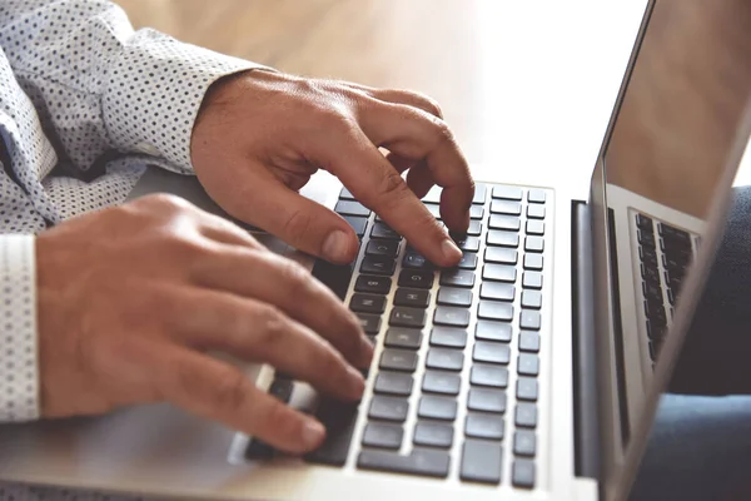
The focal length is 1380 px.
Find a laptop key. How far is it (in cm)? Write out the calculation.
Location: (407, 462)
Edge pixels: (357, 460), (448, 464)
Apparent span = √((448 - 357)² + (464 - 460)²) = 91 px
Physical span ≈ 3.7 cm
Distance = focal length × physical span / apparent span = 1380 × 3.7 / 91 = 56.1 cm
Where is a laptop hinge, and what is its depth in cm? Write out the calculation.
Location: (583, 346)
Edge pixels: (578, 201), (588, 476)
Apparent span = √((588 - 578)² + (476 - 201)²) = 275 px
Physical span ≈ 12.1 cm
Distance = focal length × physical span / apparent span = 1380 × 12.1 / 275 = 60.7 cm
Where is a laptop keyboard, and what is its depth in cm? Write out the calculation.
Location: (444, 346)
Edge pixels: (407, 474), (492, 185)
Apparent span = √((492 - 407)² + (474 - 185)²) = 301 px
Physical span ≈ 13.2 cm
Distance = focal length × physical span / apparent span = 1380 × 13.2 / 301 = 60.5 cm
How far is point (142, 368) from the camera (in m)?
0.54
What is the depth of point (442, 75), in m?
0.85
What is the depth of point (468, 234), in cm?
68.2
